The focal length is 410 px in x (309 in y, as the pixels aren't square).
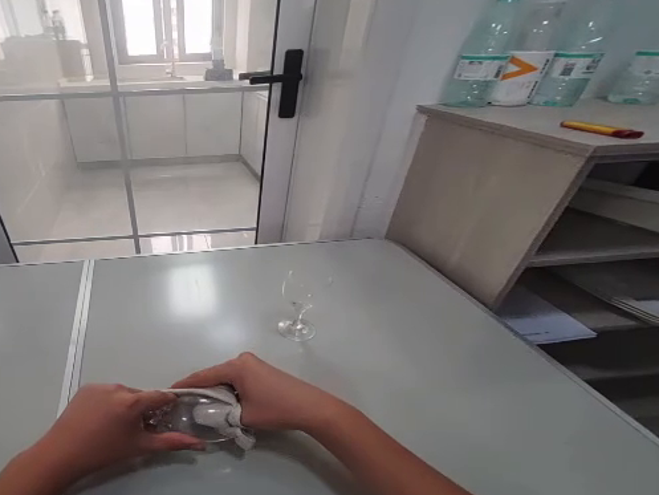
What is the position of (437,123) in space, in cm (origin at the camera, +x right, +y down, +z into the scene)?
(16.5, -27.0, 76.4)

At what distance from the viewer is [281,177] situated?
1031 millimetres

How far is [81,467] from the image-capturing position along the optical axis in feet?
1.007

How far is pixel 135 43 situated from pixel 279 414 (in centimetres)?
328.2

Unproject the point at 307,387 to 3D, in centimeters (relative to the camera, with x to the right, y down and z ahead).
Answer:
(-2.4, 17.9, 42.4)

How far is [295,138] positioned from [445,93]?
0.309m

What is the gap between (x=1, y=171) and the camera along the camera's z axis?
1.419 meters

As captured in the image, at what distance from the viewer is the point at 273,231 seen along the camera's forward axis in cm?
117.2

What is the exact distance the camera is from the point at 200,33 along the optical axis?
2.597 metres

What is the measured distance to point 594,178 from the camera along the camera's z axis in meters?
0.935

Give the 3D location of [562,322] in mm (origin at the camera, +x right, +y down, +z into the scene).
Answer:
(391, 176, 951)

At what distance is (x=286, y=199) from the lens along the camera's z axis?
109.4 cm

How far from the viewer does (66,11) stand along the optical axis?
182.3 cm

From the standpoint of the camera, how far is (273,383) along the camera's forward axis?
0.415m
